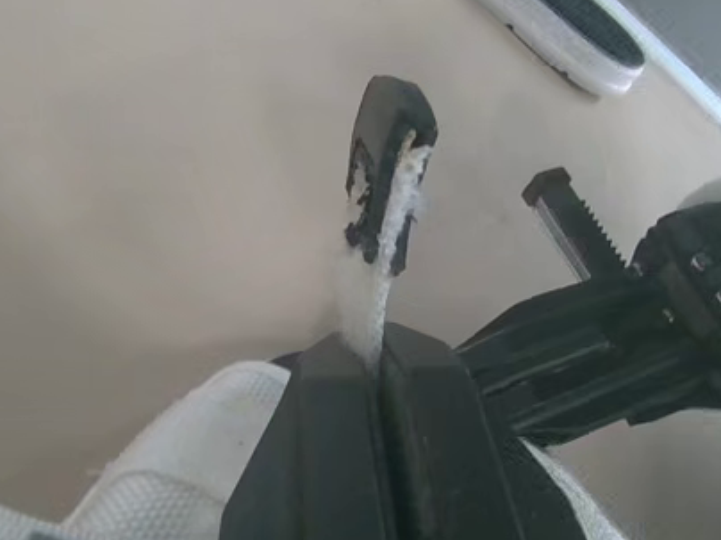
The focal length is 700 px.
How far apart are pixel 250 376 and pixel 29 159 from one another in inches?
3.32

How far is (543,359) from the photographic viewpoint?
0.160m

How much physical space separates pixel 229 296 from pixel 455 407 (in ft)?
0.365

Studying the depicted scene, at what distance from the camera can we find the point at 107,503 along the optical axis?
85 millimetres

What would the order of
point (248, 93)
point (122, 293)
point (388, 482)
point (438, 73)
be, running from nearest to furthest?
point (388, 482), point (122, 293), point (248, 93), point (438, 73)

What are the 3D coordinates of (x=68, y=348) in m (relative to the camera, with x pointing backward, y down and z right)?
(-0.139, 0.016, -0.060)

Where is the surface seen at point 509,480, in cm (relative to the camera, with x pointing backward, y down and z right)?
(-6.4, 1.9, 1.4)

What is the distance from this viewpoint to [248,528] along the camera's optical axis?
0.060 m

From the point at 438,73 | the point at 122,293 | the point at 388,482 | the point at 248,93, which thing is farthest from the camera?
the point at 438,73

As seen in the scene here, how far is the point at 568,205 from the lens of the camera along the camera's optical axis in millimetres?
204

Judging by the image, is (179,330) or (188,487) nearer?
(188,487)

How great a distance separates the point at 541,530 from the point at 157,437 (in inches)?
2.35

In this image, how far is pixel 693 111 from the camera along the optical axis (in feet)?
1.909

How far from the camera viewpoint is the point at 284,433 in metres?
0.070

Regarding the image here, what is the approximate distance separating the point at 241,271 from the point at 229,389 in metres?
0.071

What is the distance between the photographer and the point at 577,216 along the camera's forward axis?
0.202m

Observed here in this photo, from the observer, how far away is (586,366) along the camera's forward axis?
0.533 ft

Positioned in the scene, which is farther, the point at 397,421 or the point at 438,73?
the point at 438,73

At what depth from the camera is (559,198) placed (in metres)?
0.207

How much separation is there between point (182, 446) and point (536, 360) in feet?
0.296

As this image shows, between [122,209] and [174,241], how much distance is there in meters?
0.015

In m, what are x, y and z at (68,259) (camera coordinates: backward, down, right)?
(-0.151, -0.003, -0.064)
